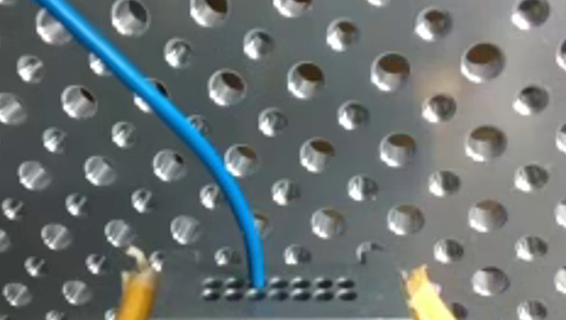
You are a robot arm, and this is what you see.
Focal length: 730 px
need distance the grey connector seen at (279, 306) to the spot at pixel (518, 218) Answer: 8.5 cm
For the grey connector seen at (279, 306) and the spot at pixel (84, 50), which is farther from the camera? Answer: the spot at pixel (84, 50)
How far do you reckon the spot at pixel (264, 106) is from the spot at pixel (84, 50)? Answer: 4.7 cm
